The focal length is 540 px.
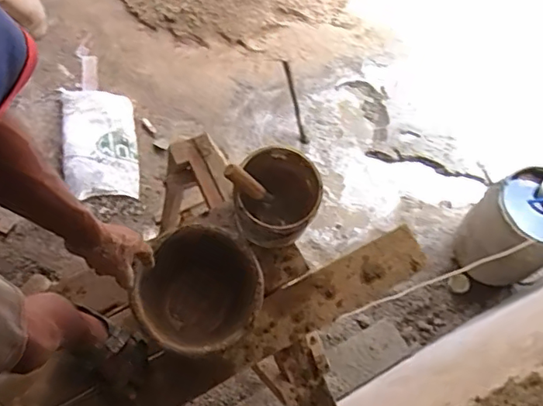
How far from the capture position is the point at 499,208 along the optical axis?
2709 millimetres

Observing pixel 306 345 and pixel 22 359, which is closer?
pixel 22 359

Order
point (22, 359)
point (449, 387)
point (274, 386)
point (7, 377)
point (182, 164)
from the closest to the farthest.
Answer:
point (22, 359) → point (7, 377) → point (274, 386) → point (182, 164) → point (449, 387)

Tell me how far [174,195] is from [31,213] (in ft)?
2.919

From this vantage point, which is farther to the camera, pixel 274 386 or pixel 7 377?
pixel 274 386

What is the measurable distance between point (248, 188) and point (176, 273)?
0.274 meters

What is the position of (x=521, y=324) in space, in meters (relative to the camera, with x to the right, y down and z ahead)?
(1.098, 0.533, 2.353)

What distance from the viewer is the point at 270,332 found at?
1.193m

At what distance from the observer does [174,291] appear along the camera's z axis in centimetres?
120.2

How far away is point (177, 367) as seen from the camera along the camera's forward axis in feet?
3.779

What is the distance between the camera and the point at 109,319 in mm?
1165

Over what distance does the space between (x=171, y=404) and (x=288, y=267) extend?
385 millimetres

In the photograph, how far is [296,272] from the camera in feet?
4.103

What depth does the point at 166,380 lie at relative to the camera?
112.9 centimetres

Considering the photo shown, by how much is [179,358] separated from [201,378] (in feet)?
0.217

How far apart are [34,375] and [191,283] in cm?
36.6

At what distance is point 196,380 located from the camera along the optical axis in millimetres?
1140

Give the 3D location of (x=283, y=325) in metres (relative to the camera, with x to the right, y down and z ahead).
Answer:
(0.027, 0.273, 1.202)

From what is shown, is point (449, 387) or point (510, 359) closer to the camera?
point (510, 359)

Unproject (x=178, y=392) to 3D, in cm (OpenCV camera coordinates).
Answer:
(-19.2, 39.2, 111.8)

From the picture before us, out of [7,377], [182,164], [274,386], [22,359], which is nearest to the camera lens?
[22,359]

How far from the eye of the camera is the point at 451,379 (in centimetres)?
178.8

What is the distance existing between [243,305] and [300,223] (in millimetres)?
200
